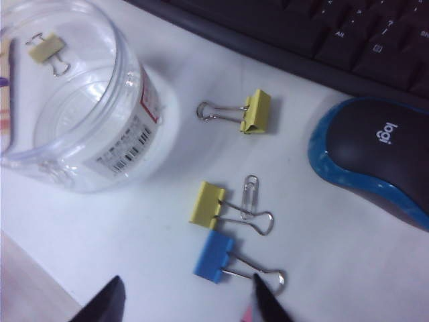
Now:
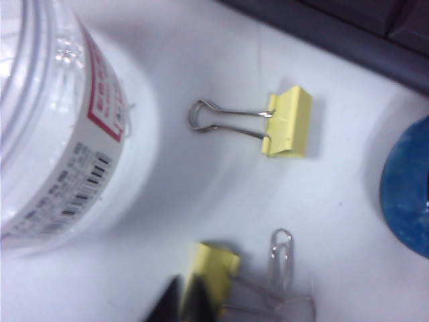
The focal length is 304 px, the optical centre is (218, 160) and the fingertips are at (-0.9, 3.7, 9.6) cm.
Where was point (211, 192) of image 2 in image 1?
[209, 154]
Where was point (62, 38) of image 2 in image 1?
[130, 72]
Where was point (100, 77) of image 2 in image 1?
[146, 85]
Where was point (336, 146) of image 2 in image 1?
[287, 126]
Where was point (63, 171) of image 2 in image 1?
[128, 128]
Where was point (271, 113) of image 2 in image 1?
[247, 107]
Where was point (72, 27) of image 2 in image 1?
[135, 65]
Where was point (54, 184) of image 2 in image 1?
[123, 135]
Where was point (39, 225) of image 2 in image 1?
[114, 160]
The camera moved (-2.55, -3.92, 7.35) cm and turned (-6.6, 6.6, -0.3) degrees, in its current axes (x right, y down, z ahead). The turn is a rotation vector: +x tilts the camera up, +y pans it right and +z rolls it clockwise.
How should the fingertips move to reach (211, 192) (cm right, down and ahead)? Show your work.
In image 1: (209, 154)
Lens distortion: small
Corrected for the turn = (209, 154) rotated by (6.6, -6.6, 0.3) degrees = (174, 118)
Parallax in y = 118 - 192 = -74 px
Pixels from centre = 118 - 160 = -42 px
Depth = (focal length × move down - pixels from centre × move ahead) / parallax = (304 × (-3.92) - (-42) × 7.35) / (-74) = (-1191.68 - (-308.7)) / (-74) = -882.98 / (-74) = 11.9 cm
Right of the camera = (x - centre x) × depth / focal length = (211 - 218) × 11.9 / 304 = -0.3 cm
Down from the camera = (y - centre y) × depth / focal length = (192 - 160) × 11.9 / 304 = 1.3 cm
From the fingertips = (right, down, depth) - fingertips = (-0.3, 1.3, 11.9) - (-0.9, 3.7, 9.6) = (0.6, -2.4, 2.3) cm
Is that point where the fingertips would close? no
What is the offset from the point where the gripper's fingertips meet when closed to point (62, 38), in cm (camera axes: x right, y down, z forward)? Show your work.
In image 1: (130, 72)
Lens distortion: small
Corrected for the turn = (130, 72) rotated by (6.6, -6.6, 0.3) degrees = (86, 27)
Parallax in x = 86 - 62 = 24 px
Pixels from centre = 86 - 218 = -132 px
Depth = (focal length × move right - pixels from centre × move ahead) / parallax = (304 × (-2.55) - (-132) × 7.35) / 24 = (-775.2 - (-970.2)) / 24 = 195 / 24 = 8.1 cm
Right of the camera = (x - centre x) × depth / focal length = (62 - 218) × 8.1 / 304 = -4.2 cm
Down from the camera = (y - centre y) × depth / focal length = (38 - 160) × 8.1 / 304 = -3.3 cm
From the fingertips = (right, down, depth) - fingertips = (-4.2, -3.3, 8.1) - (-0.9, 3.7, 9.6) = (-3.3, -7.0, -1.5) cm
Is that point where the fingertips would close? no
